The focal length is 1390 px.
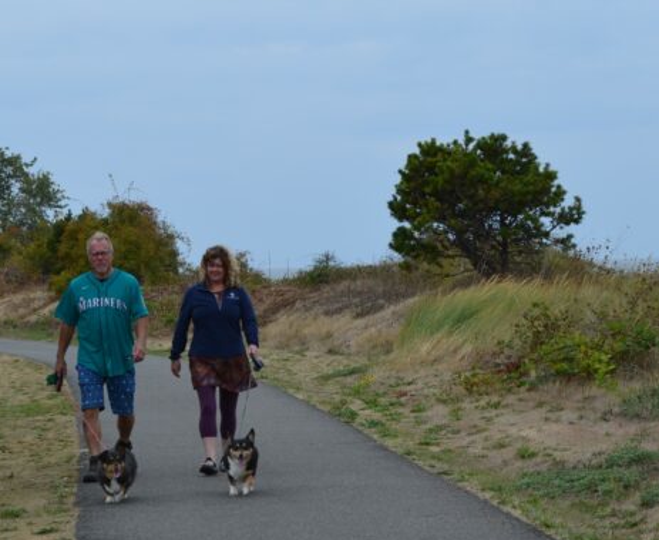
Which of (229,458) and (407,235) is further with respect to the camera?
(407,235)

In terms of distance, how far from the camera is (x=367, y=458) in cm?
1395

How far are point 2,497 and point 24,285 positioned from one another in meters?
58.2

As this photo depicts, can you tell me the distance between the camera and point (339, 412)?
61.5ft

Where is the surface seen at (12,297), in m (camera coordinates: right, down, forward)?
(-15.32, 1.30, 66.61)

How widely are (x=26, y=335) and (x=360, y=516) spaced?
142 ft

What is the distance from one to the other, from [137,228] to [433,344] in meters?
31.4

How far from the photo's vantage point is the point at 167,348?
3917 cm

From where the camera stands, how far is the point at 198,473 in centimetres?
1292

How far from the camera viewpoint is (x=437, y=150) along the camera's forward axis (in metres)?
35.7

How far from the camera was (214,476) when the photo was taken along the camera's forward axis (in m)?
12.7

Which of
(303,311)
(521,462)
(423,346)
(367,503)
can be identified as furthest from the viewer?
(303,311)

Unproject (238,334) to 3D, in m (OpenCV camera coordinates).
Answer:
(-0.81, 0.57, 12.34)

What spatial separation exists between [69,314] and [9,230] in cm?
6315

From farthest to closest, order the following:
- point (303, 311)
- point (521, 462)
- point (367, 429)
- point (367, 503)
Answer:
point (303, 311) > point (367, 429) > point (521, 462) > point (367, 503)

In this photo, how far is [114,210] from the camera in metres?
55.2

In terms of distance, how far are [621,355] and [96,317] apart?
8.56 m

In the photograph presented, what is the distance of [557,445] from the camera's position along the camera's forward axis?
14350 mm

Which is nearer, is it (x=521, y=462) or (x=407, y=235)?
(x=521, y=462)

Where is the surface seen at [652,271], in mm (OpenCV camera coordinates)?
(5352, 26, 23099)

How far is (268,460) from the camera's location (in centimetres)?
1384

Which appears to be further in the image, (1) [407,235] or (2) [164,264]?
(2) [164,264]

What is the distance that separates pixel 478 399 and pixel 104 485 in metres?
8.10
